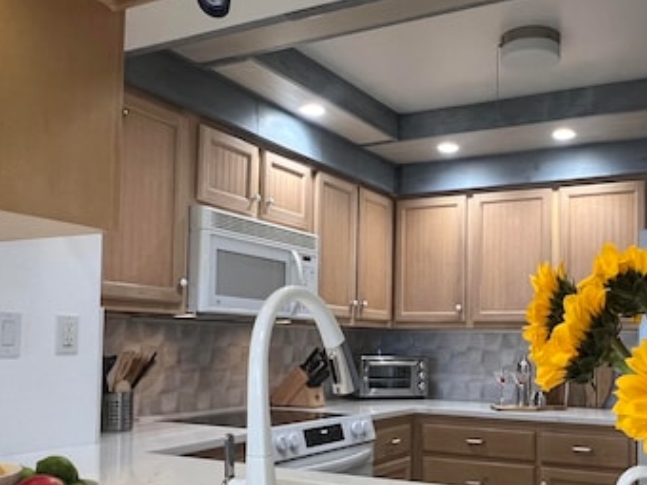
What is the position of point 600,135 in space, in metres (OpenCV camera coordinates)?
(1.37, -0.53, 3.37)

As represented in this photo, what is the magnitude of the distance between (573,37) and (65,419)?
2.22 meters

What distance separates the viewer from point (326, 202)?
3.61 m

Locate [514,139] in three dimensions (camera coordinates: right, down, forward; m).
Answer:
(0.98, -0.52, 3.54)

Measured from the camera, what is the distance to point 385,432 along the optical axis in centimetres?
327

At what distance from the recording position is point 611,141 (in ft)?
11.3

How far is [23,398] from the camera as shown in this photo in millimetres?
2003

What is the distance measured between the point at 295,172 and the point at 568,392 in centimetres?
186

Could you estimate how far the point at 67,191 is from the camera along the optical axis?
1.69m

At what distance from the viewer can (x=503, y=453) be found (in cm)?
321

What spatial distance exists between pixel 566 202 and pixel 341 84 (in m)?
1.30

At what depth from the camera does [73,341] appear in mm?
2137

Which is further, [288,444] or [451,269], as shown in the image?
[451,269]

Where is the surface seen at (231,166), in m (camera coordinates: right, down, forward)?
(-0.37, -0.31, 3.08)

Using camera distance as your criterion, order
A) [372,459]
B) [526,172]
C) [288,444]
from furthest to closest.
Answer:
1. [526,172]
2. [372,459]
3. [288,444]

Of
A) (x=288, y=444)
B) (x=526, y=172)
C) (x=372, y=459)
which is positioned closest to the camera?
(x=288, y=444)

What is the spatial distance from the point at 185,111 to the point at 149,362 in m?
0.97

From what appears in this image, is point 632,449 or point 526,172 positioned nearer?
point 632,449

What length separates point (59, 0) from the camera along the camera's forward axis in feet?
5.62

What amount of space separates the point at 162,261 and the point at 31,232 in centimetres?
93

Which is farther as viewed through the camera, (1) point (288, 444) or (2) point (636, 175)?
(2) point (636, 175)

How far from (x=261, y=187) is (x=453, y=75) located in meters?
0.98

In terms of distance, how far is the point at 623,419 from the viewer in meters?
0.49
